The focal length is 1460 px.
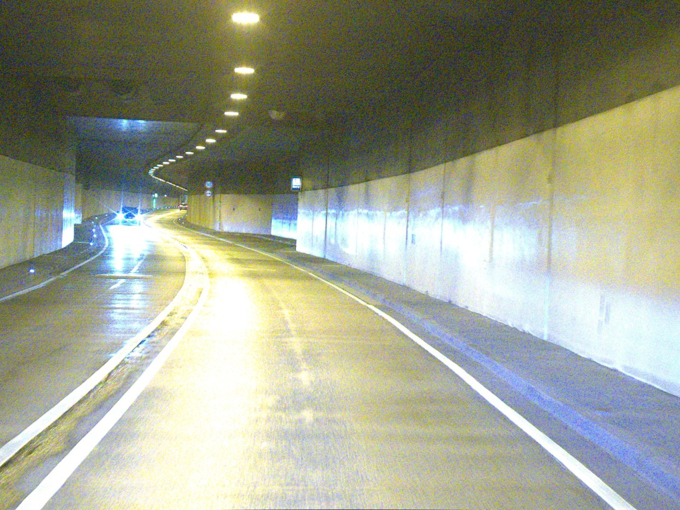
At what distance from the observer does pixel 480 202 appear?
2516 cm

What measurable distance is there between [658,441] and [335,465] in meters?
2.09

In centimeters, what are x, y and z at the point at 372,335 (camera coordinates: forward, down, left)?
(1929, 106, -43)

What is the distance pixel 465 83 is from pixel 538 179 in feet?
25.6

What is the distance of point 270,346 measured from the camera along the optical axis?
1769cm

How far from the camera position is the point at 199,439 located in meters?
10.4

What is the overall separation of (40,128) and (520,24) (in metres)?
22.0

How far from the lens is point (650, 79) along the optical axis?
13.9 m

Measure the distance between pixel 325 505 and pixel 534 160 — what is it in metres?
12.9

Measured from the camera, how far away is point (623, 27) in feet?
49.3

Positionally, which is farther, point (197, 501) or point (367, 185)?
point (367, 185)

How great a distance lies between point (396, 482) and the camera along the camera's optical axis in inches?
340

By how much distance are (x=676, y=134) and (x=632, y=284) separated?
1975 millimetres

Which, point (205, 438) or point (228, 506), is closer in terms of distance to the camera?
point (228, 506)

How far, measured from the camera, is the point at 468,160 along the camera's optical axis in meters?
26.6

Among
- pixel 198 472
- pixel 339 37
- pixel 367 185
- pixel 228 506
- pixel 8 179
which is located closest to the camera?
pixel 228 506

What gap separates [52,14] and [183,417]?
14424 mm

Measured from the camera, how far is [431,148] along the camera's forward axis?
32.6 meters

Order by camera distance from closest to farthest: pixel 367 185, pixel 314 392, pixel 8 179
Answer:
pixel 314 392 < pixel 8 179 < pixel 367 185

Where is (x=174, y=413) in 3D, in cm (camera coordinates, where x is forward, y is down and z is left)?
(1160, 125, 132)

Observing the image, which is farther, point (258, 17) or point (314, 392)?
point (258, 17)

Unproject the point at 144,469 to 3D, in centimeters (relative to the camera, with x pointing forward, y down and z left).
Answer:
(913, 134, 122)

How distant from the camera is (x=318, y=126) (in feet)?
182
